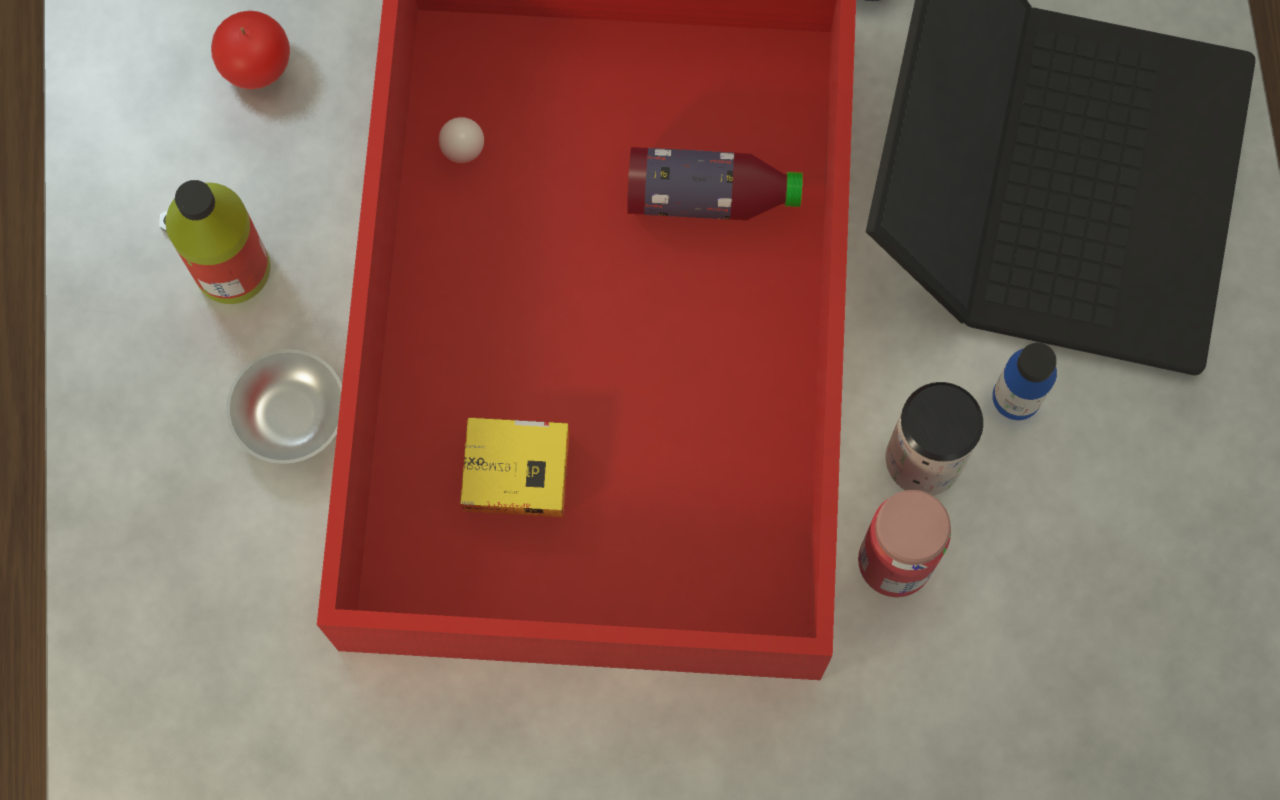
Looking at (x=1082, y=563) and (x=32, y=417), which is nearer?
(x=1082, y=563)

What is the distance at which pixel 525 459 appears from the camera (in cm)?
177.3

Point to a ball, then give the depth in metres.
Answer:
[461, 140], 1.847 metres

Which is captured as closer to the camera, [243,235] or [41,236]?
[243,235]

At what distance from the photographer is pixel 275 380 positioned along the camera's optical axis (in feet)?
5.975

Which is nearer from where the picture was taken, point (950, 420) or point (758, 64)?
point (950, 420)

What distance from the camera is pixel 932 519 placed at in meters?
1.653

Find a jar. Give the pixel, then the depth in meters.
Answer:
(904, 543), 1.647 meters

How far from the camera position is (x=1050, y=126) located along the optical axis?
6.164ft

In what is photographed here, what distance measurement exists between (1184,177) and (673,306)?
18.27 inches

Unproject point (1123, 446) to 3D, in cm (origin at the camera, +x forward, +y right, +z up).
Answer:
(180.8, 41.2, -4.0)

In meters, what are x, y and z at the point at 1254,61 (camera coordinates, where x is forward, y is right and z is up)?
(1.898, 0.549, 0.302)

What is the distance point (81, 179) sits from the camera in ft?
6.175

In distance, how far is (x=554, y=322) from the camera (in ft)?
6.034

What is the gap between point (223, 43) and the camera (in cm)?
185.5

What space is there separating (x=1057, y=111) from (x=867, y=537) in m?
0.451

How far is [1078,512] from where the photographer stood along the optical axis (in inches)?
70.56

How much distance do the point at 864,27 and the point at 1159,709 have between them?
65.6cm

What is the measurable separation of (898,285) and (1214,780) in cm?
49.1
